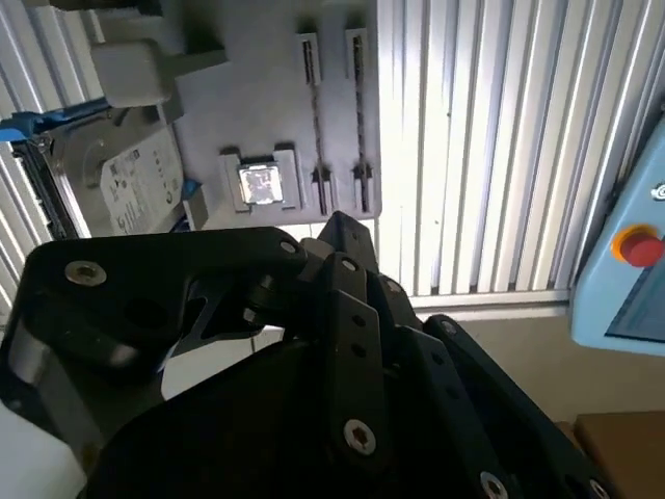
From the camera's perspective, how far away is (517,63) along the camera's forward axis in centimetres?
31.9

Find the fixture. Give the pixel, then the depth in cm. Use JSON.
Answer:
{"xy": [249, 94], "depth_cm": 32.6}

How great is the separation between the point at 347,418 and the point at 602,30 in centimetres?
36.8

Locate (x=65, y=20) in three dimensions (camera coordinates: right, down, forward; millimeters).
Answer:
(-202, -174, 309)

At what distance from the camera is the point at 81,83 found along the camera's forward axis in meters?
0.33

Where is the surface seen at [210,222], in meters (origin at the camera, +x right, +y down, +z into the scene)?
(-0.113, -0.024, 0.382)

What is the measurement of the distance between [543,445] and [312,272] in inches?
2.64

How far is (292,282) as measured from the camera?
10.9cm

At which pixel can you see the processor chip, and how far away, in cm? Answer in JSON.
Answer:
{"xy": [260, 184], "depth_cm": 35.1}

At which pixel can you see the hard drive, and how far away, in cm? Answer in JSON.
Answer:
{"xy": [124, 186], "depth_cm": 26.4}

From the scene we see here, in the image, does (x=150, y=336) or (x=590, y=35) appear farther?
(x=590, y=35)

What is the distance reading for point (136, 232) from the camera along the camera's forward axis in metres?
0.28

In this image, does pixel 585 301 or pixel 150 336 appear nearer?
pixel 150 336

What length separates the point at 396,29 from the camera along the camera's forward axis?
1.014ft

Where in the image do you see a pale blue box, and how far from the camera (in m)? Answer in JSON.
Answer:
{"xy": [622, 300], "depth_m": 0.389}

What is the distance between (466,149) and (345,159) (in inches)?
4.11

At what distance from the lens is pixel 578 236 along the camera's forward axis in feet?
1.28

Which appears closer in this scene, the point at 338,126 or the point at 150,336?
the point at 150,336

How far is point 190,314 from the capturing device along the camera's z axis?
0.298ft

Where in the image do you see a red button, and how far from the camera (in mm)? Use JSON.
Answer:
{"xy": [635, 246], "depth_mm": 340}

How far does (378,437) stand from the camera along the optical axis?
0.213 feet

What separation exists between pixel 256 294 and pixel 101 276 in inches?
1.53
